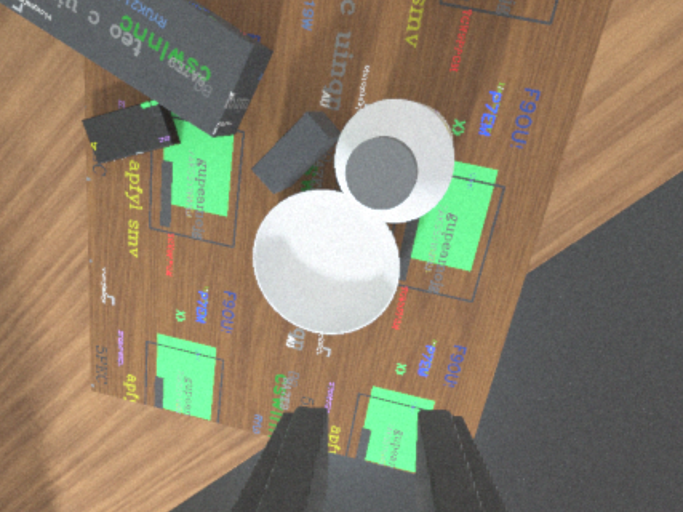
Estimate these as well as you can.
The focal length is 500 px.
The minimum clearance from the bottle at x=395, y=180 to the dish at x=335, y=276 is 1.6cm.
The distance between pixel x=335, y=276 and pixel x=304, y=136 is 11.5cm.
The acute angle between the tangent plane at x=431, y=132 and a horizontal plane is 63°.
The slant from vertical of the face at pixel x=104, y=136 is 90°.
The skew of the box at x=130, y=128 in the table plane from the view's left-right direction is 14°.
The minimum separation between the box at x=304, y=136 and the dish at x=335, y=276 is 0.7cm.
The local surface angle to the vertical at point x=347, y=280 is 90°.
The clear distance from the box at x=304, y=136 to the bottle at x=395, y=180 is 2.0cm.
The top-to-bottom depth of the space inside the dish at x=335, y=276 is 2.4cm.
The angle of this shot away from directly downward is 20°.
